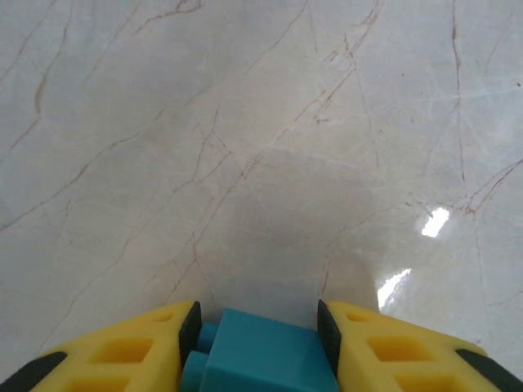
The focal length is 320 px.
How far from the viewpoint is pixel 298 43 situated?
0.09 m

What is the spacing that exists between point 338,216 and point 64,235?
0.267ft

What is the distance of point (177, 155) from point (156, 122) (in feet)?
0.04

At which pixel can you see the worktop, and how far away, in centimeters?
(245, 122), 9.3 centimeters

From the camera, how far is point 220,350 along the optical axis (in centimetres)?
7.5

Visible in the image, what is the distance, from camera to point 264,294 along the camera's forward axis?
9.4 cm

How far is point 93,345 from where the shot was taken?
0.212 ft

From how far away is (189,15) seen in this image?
0.09 meters

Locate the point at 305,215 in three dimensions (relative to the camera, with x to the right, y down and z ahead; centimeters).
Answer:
(1.4, 0.5, 9.3)

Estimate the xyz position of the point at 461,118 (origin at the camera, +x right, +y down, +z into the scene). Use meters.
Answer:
(0.058, -0.022, 0.091)

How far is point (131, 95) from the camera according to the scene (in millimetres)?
93

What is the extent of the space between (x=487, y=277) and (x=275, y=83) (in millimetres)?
83

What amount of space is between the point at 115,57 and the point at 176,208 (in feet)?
0.16

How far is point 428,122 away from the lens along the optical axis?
0.299 ft

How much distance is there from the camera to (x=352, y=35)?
0.09 meters
